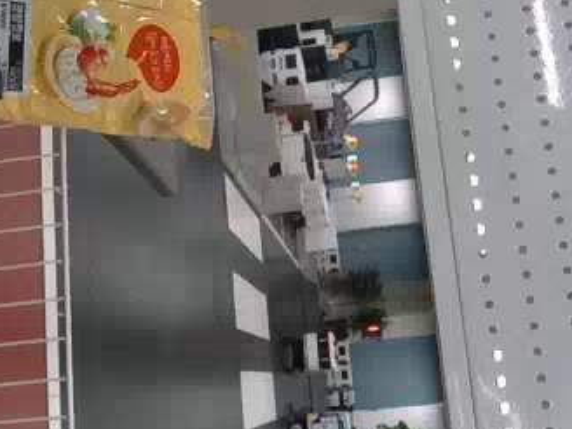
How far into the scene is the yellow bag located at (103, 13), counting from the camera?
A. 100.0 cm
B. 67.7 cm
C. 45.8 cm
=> C.
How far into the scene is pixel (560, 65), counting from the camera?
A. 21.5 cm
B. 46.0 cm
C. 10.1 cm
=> B.
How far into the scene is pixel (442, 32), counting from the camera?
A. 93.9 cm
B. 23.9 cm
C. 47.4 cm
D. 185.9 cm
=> C.
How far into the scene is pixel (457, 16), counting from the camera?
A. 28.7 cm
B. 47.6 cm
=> B.
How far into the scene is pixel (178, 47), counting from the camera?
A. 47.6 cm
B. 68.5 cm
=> A.
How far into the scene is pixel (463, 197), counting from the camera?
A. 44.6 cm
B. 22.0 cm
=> A.
